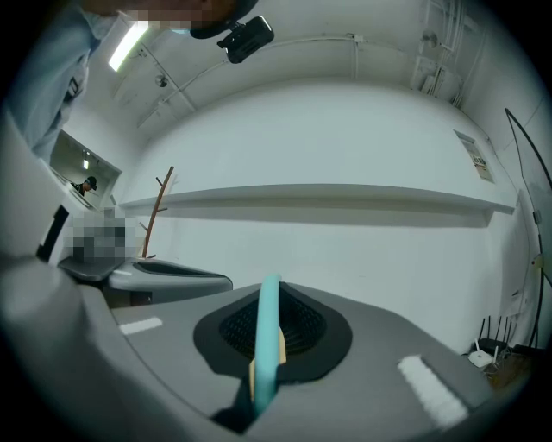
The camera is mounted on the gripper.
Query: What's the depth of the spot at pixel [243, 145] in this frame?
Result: Looks like 83.7 centimeters.
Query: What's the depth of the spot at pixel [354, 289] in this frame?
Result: Looks like 51.4 centimeters.
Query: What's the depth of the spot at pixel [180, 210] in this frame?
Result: Looks like 104.9 centimeters.
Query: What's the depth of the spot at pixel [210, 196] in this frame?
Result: Looks like 87.4 centimeters.
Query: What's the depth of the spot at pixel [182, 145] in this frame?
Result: Looks like 123.7 centimeters.
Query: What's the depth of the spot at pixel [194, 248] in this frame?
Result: Looks like 85.7 centimeters.
